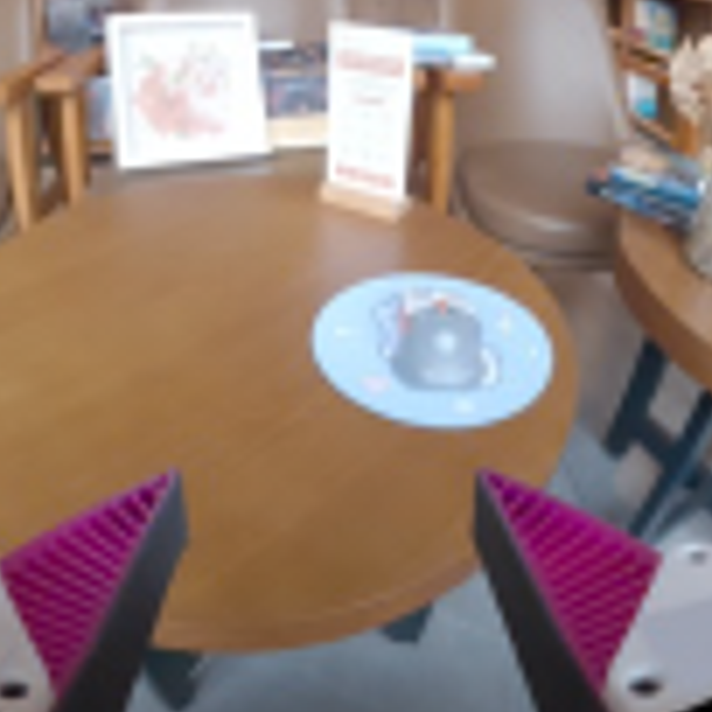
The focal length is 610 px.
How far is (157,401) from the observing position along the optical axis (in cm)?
44.0

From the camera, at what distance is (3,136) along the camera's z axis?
1084 mm

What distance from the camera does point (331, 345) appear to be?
50.2 cm

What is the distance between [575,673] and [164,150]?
107.5 cm

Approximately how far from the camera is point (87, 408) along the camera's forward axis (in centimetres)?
42.5

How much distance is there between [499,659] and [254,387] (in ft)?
1.99

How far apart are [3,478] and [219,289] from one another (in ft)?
0.90

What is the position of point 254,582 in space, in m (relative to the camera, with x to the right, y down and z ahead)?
(-0.056, 0.132, 0.332)

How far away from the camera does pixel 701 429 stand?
0.65m

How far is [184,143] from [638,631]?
1.08 meters

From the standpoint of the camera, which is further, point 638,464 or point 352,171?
point 638,464

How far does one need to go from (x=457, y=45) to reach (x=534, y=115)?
38.7 centimetres

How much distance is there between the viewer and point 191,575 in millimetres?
331

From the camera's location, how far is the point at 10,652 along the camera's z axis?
0.251ft

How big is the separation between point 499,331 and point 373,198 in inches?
10.13

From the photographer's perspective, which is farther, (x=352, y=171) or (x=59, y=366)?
(x=352, y=171)

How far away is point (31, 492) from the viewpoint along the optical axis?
1.175 feet

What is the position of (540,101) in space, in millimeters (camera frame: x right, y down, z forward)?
(421, -553, 1235)

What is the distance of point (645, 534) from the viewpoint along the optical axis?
0.83 m

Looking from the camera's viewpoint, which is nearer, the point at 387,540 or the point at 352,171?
the point at 387,540

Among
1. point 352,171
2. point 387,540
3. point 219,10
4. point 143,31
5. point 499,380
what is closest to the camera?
point 387,540

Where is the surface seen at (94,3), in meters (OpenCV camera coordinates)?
(-0.895, -1.161, 1.678)

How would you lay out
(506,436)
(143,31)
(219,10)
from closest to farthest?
(506,436)
(143,31)
(219,10)
